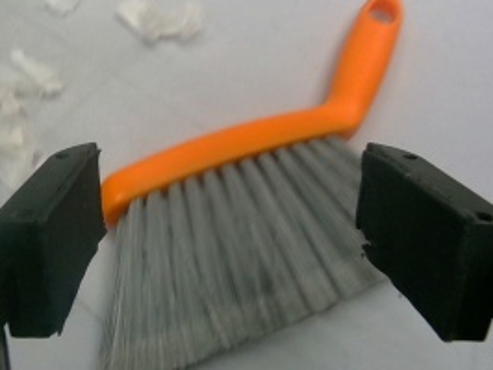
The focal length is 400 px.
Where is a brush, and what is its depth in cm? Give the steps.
Position in the image: (228, 209)
Endpoints: (217, 134), (333, 301)
Size in the image = sqrt((333 - 217)^2 + (301 - 134)^2) = 203 px
Physical size: about 7.6 cm
Depth = focal length * physical size / size in the image = 400 * 7.6 / 203 = 15.0 cm
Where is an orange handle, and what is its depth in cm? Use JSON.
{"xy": [223, 147], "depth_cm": 16.5}
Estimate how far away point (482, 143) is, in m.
0.20
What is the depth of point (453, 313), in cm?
7.0
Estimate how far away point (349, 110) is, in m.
0.18
